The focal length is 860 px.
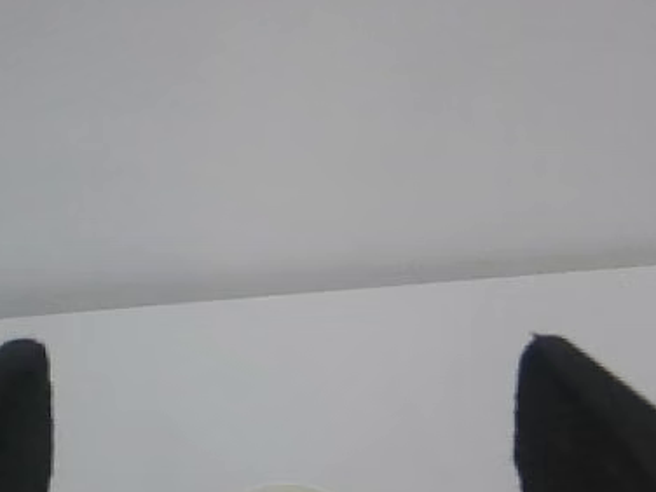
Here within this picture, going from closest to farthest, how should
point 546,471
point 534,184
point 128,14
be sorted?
point 546,471 → point 128,14 → point 534,184

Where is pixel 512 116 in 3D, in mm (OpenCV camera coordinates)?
(112, -79, 527)

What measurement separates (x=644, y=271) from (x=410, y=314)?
17.3 centimetres

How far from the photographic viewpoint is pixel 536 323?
0.539m

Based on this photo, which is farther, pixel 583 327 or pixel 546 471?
pixel 583 327

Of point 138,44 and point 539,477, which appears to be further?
point 138,44

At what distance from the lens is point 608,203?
1.932 ft

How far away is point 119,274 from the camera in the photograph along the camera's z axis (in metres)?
0.532

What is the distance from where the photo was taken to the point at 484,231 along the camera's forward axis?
58.0 cm

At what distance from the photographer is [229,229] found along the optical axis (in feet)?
1.740

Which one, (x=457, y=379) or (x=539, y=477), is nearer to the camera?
(x=539, y=477)

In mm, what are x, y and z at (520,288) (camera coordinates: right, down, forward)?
(123, 27, 567)

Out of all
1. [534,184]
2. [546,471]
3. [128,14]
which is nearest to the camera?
[546,471]

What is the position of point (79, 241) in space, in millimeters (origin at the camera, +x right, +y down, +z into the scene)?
(-150, -2, 510)

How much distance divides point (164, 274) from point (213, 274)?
31mm

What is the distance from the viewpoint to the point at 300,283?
0.570 meters

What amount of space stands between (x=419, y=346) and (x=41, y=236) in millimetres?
232

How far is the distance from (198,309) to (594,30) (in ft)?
0.936

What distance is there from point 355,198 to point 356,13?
123 mm

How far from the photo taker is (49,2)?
16.47 inches

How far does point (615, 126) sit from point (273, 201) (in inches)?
8.67

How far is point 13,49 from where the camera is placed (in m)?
0.429

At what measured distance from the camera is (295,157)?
1.671 ft
